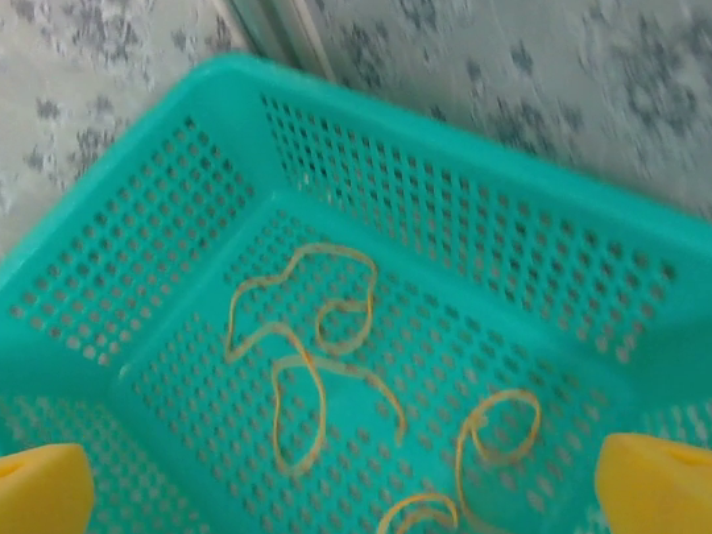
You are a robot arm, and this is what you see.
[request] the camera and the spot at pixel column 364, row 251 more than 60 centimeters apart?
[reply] nope
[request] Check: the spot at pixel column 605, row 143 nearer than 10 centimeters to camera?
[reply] nope
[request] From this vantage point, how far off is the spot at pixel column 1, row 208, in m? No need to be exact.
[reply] Looks like 0.30 meters.
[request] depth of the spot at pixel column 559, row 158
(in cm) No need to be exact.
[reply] That's 24 centimeters.
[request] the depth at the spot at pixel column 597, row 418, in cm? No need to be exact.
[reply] Maybe 27 centimeters.
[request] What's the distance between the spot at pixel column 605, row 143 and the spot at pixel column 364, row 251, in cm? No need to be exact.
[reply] approx 17 centimeters
